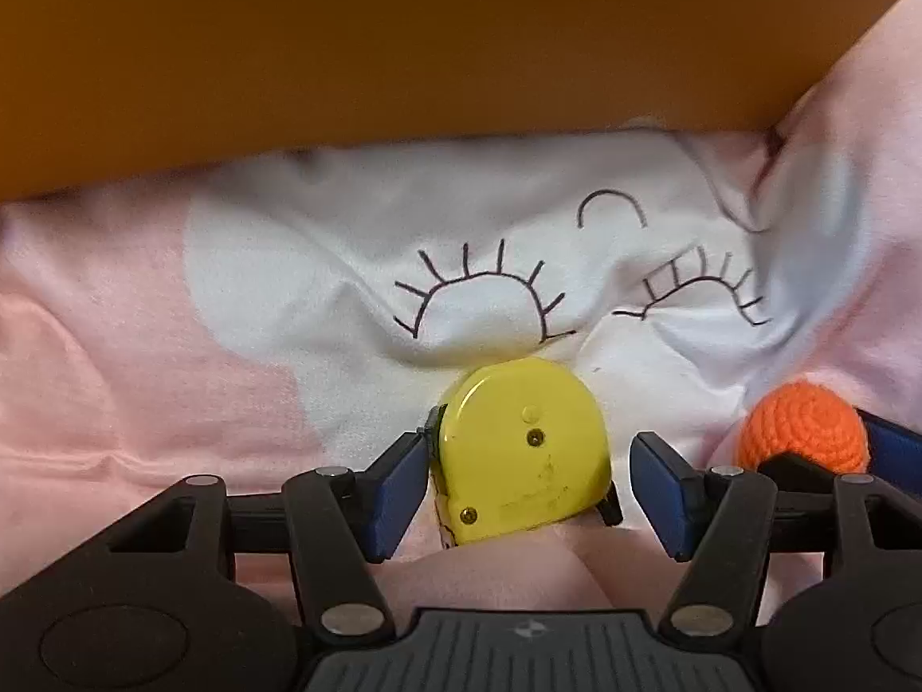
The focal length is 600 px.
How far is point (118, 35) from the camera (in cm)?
8.6
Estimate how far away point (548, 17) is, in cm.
12.8
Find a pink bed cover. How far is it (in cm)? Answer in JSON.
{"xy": [127, 347], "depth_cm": 12.5}
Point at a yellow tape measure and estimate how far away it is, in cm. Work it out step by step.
Location: (522, 450)
Endpoints: (499, 362), (533, 529)
Size in pixels = sqrt((533 - 499)^2 + (529 - 362)^2) = 170 px
Real size: about 4.4 cm
Depth = focal length * real size / size in pixels = 600 * 4.4 / 170 = 15.5 cm
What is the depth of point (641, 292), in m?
0.205
